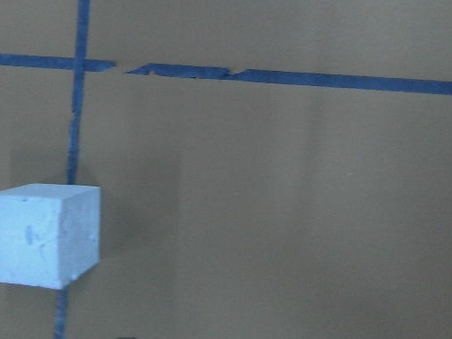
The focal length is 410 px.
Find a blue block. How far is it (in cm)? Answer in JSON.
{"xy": [40, 226], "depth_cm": 28.1}
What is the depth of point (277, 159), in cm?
32.3
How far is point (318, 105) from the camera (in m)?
0.319
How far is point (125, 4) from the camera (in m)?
0.341
